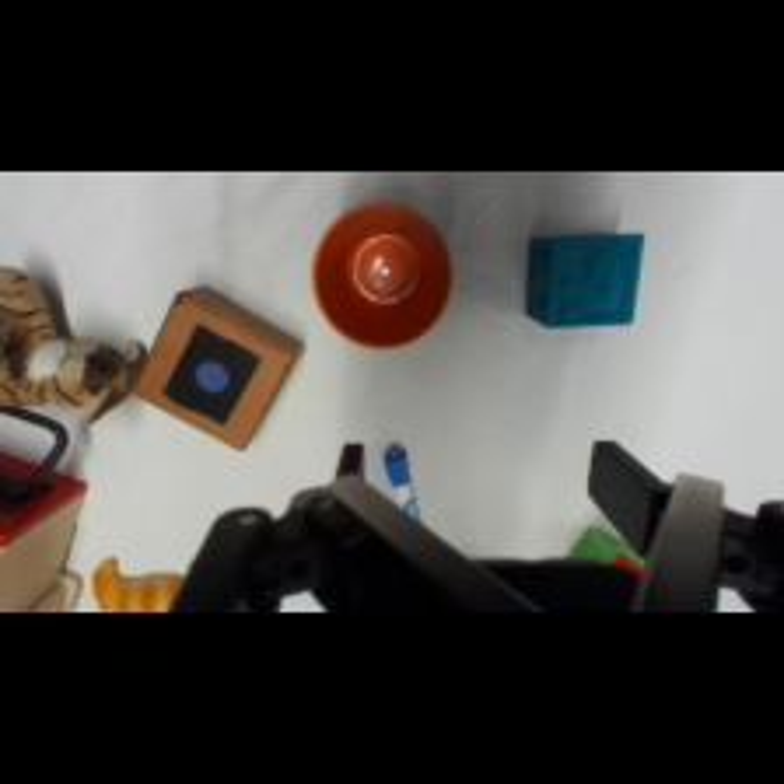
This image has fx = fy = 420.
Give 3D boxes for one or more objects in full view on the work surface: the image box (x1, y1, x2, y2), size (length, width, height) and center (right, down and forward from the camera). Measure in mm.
1. teal cube block: [525, 234, 644, 329]; [58, 54, 53]; [124, -76, 289] mm
2. brown wooden box: [136, 287, 304, 452]; [92, 89, 38]; [-124, -20, 317] mm
3. orange bowl: [312, 203, 452, 350]; [80, 79, 73]; [-5, -76, 280] mm

